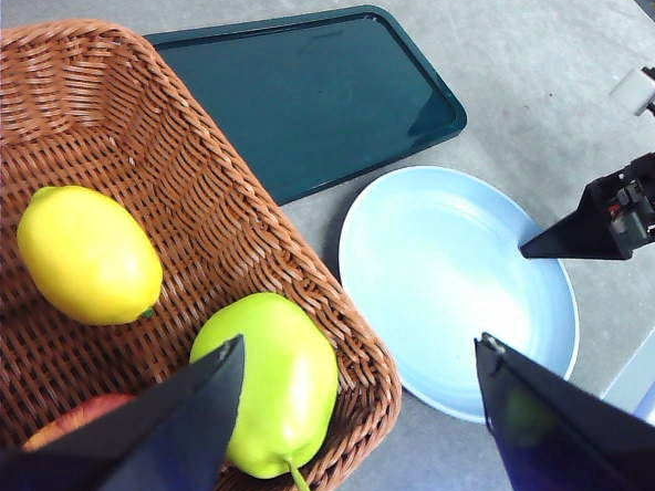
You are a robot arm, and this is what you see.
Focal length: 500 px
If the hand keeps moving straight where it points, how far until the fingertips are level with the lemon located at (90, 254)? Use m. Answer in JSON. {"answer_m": 0.104}
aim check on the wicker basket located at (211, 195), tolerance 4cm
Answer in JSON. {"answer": false}
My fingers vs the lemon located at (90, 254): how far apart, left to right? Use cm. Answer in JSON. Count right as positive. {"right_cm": -12.6}
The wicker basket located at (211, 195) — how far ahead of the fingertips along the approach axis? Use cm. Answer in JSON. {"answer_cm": 17.6}
